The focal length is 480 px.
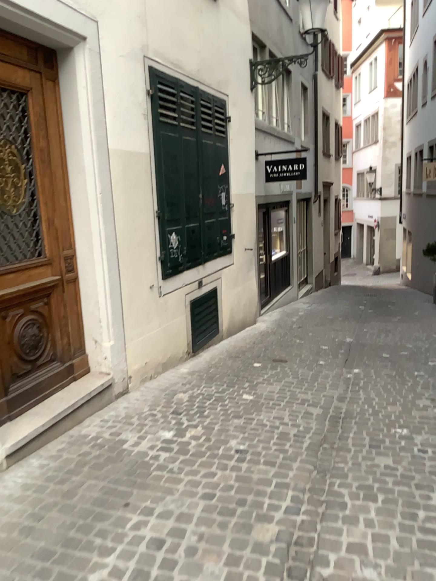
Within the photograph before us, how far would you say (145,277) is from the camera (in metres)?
4.50

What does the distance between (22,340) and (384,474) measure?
251cm

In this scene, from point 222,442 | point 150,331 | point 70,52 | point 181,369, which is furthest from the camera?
point 181,369

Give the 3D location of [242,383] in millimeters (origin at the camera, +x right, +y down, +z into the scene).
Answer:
(228, 898, 4586)

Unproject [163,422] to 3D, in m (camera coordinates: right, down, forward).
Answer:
(-0.42, 1.00, 3.64)

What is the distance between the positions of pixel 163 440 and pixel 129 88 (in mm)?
2879

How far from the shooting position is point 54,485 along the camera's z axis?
2750mm

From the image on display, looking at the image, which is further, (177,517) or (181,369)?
(181,369)

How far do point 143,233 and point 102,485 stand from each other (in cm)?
232

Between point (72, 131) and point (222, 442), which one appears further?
point (72, 131)

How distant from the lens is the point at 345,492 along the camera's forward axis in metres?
2.66

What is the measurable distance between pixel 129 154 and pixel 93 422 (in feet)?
7.28

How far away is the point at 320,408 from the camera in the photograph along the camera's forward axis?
396cm

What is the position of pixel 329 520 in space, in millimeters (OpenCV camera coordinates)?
(551, 1155, 2420)

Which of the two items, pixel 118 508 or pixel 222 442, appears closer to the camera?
pixel 118 508

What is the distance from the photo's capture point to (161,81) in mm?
4641

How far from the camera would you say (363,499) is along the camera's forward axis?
2.59 metres

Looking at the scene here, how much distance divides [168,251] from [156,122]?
1240mm

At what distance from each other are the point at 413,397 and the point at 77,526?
2.99 metres

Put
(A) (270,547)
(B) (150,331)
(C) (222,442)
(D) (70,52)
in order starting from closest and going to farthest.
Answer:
(A) (270,547), (C) (222,442), (D) (70,52), (B) (150,331)

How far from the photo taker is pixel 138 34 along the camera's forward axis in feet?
13.9

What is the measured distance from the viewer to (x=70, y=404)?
3533mm

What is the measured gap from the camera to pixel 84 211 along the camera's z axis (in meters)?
3.78
